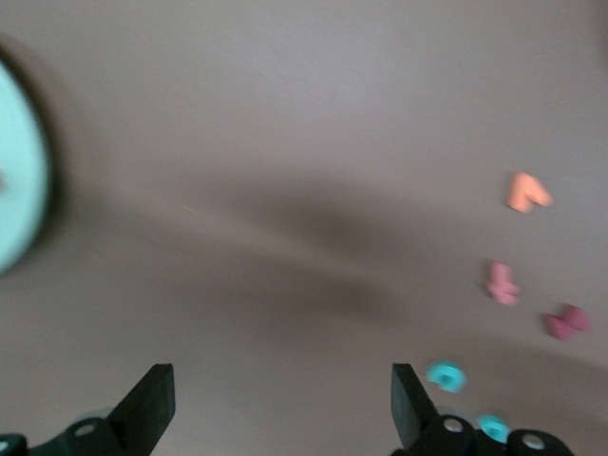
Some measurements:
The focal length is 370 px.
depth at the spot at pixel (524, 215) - 265 millimeters
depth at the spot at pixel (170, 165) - 266 millimeters
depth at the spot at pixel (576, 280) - 277 millimeters
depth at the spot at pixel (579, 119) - 246 millimeters
